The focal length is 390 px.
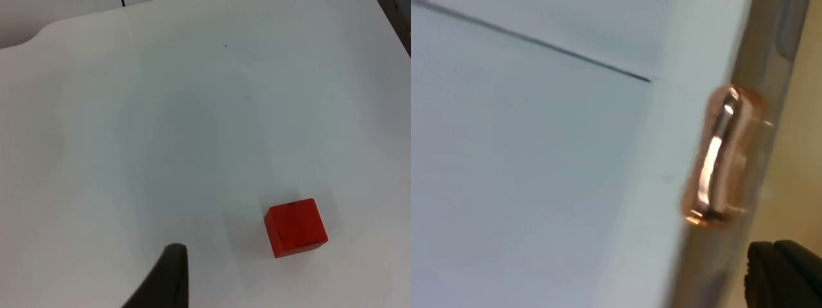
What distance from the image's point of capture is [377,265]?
446 mm

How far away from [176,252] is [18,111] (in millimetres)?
498

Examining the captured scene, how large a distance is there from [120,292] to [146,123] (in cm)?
21.6

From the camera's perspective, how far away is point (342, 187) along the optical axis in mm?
483

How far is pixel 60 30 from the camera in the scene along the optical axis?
586 millimetres

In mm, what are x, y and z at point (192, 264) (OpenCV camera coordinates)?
(-14, 114, 448)

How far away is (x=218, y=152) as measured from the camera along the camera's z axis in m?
0.50

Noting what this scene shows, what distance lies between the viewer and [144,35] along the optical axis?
58.0 centimetres

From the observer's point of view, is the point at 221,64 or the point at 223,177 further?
the point at 221,64

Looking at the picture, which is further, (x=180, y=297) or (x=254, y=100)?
(x=254, y=100)

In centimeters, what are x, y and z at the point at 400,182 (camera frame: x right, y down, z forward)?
(24.0, 2.1, 48.5)

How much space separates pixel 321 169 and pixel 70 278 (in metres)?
0.32

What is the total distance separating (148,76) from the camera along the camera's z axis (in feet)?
1.81

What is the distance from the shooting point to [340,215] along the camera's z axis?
1.538 feet

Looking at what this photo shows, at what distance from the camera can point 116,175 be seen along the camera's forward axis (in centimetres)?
49.3

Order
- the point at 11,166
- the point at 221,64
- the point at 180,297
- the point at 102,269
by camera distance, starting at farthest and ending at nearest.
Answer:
the point at 221,64, the point at 11,166, the point at 102,269, the point at 180,297

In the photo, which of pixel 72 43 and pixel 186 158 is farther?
pixel 72 43

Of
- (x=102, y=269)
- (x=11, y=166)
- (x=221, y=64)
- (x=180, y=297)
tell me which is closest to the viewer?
(x=180, y=297)

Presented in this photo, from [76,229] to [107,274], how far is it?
0.221 feet

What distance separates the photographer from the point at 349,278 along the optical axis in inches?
17.35

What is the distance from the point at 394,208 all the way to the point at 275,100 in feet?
0.66

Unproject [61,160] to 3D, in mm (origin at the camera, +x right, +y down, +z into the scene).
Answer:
(-182, -6, 502)

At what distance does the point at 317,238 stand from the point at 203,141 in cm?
19.0
